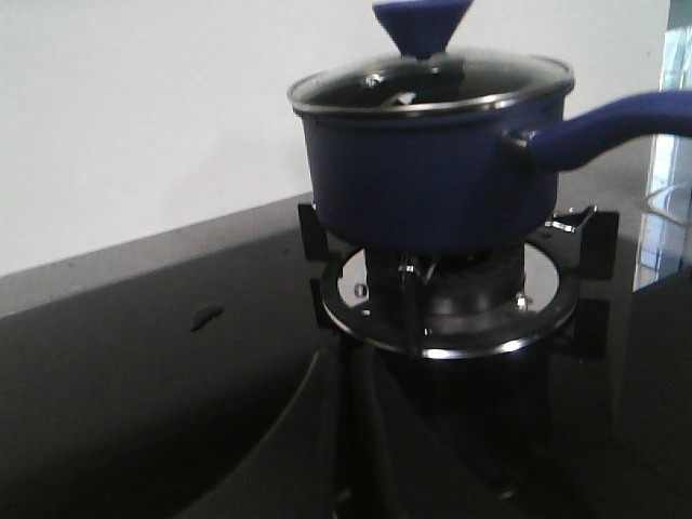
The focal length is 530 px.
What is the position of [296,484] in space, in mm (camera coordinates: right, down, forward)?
(-6, 31, 67)

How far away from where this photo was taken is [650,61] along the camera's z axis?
2.590 feet

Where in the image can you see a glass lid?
(433, 85)

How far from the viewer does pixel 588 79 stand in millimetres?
744

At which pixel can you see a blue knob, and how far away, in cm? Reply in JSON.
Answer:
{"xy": [422, 24], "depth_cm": 29.3}

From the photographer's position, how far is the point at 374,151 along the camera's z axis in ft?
0.890

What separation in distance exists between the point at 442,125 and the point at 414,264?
3.34 inches

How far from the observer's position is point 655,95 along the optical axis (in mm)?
207

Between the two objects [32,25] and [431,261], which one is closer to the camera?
[431,261]

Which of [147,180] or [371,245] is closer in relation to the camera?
[371,245]

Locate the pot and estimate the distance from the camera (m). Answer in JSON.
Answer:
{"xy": [422, 167], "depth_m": 0.266}

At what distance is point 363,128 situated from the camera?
0.881 feet

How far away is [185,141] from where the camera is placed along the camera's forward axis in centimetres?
53.4

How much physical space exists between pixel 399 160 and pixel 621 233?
266 millimetres

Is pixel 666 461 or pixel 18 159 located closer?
pixel 666 461

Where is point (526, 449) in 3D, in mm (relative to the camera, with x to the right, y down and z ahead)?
(85, 100, 255)

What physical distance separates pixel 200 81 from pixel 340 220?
288 millimetres

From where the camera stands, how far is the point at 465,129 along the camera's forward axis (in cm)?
25.5

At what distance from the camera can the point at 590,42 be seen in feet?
2.374

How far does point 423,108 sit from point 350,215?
0.077 metres
